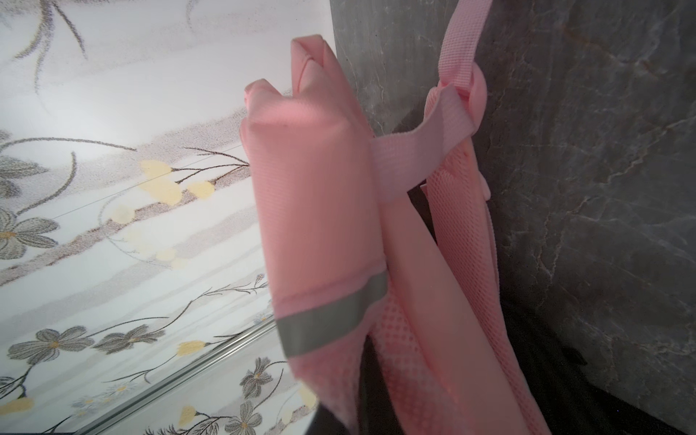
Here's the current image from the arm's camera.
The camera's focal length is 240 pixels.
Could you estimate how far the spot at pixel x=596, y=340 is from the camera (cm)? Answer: around 16.0 cm
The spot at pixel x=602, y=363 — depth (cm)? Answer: around 16.2 cm
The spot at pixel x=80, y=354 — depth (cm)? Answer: around 53.7 cm
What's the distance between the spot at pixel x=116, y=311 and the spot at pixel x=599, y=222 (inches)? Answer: around 29.9 in
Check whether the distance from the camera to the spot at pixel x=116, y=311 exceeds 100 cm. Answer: no
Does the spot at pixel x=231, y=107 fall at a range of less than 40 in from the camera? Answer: yes
